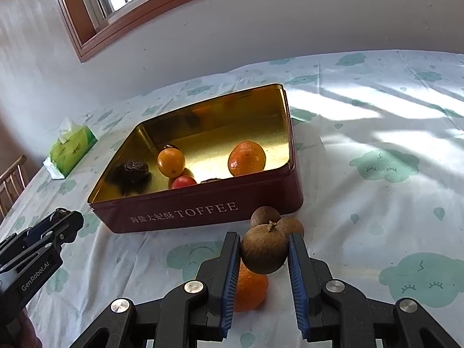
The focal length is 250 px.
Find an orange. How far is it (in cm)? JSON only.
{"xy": [248, 157], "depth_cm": 23.3}
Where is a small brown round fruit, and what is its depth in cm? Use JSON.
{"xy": [263, 254], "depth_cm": 11.0}
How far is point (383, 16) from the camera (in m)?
0.474
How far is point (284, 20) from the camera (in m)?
0.556
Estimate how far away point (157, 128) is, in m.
0.356
